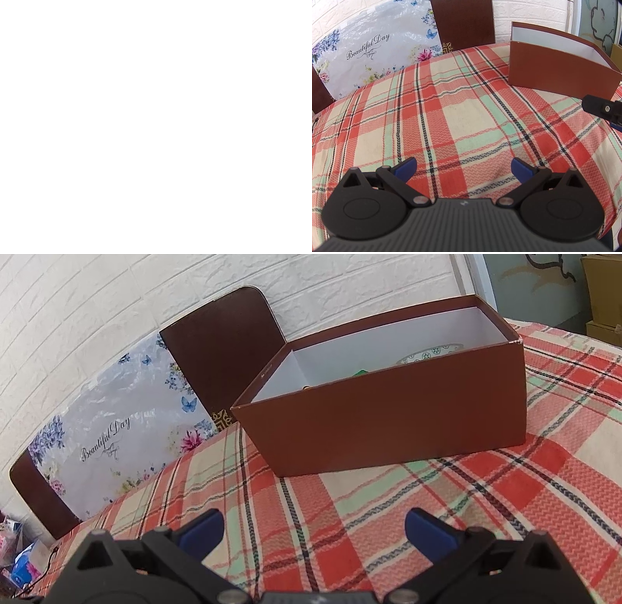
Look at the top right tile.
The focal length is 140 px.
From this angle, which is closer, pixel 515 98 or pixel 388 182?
pixel 388 182

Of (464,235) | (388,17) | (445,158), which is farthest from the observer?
(388,17)

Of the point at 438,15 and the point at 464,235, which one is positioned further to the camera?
the point at 438,15

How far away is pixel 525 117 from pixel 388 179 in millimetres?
211

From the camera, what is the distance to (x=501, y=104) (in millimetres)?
247

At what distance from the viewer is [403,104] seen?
28.3cm

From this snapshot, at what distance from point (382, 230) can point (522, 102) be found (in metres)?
0.259

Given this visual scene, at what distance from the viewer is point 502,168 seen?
0.175m

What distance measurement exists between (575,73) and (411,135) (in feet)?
1.044

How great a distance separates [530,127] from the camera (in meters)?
0.208

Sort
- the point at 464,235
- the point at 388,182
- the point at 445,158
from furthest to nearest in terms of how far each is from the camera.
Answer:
the point at 445,158 → the point at 388,182 → the point at 464,235

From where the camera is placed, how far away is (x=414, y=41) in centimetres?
36.8

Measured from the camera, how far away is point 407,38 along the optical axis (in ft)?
1.159

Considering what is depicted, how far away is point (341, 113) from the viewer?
31.1 centimetres

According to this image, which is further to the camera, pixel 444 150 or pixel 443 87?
pixel 443 87

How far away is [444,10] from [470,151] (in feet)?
1.334

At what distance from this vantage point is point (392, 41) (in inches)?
13.42

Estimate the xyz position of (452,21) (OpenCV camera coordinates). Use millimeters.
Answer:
(-35, -321, 360)

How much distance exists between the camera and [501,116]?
9.04 inches

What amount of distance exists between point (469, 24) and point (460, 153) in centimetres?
40.2

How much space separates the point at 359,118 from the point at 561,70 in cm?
44.2

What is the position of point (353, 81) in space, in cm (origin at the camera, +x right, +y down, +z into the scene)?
(-38.3, -15.5, 37.4)

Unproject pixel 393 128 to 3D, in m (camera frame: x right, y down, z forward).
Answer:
(-0.131, 0.004, 0.245)
